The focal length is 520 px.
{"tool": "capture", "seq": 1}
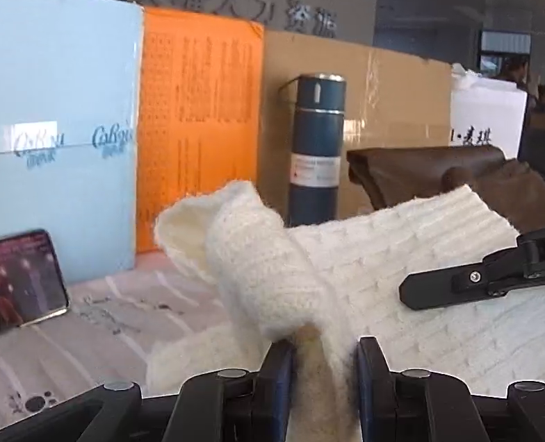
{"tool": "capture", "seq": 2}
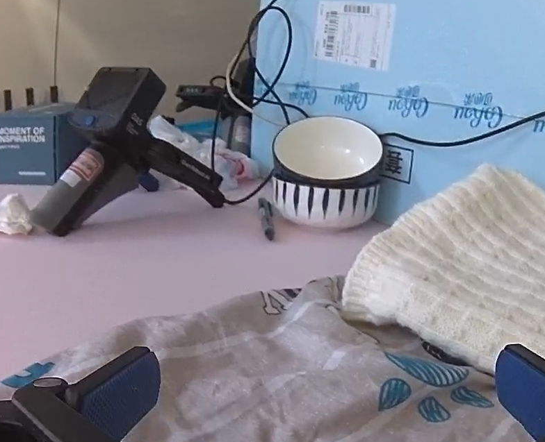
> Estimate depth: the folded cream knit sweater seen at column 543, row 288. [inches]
10.8 in.
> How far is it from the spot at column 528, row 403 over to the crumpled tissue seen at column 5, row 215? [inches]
19.1 in.
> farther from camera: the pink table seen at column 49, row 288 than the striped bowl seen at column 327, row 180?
No.
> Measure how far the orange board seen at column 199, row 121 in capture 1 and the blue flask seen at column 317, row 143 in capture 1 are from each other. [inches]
6.0 in.
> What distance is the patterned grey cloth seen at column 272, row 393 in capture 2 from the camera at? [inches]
8.9 in.
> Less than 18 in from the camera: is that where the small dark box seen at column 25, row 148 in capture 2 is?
No.
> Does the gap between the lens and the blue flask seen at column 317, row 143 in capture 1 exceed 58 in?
No.
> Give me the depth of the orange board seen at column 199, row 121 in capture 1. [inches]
24.5 in.
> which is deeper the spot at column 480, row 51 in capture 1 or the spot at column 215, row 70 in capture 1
The spot at column 480, row 51 in capture 1.
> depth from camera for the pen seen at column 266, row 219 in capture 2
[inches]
20.6 in.
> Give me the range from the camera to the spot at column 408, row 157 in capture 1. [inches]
23.0 in.
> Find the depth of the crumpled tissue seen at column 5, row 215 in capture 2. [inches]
18.3 in.
